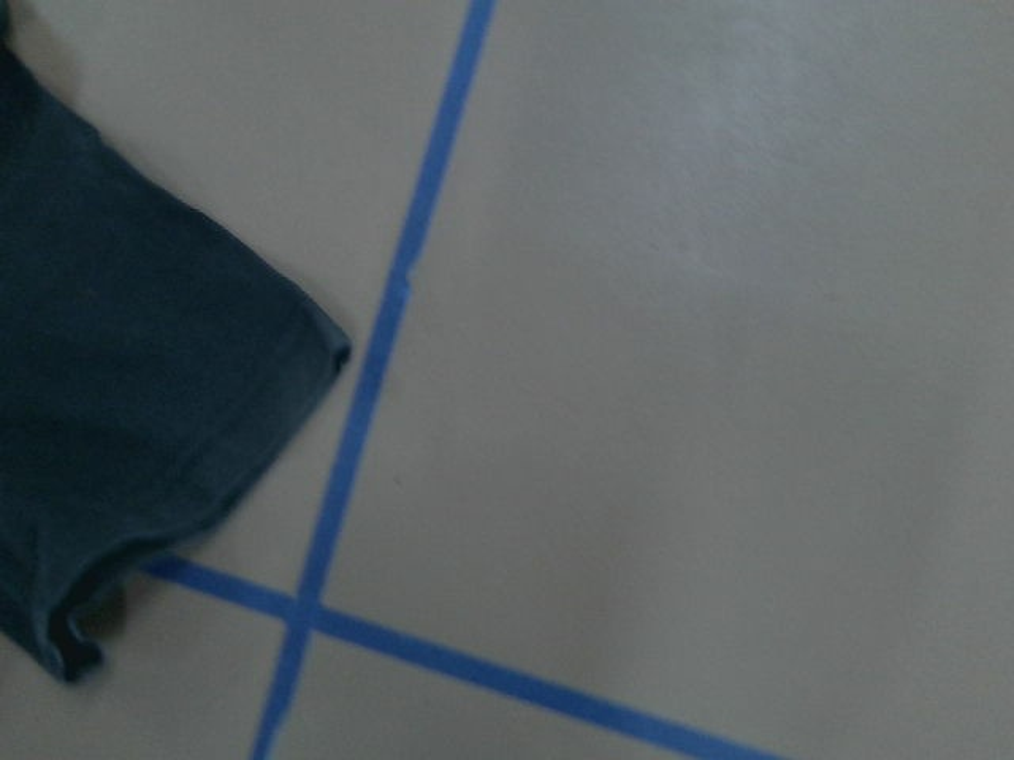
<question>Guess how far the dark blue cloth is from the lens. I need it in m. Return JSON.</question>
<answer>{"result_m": 0.290}</answer>
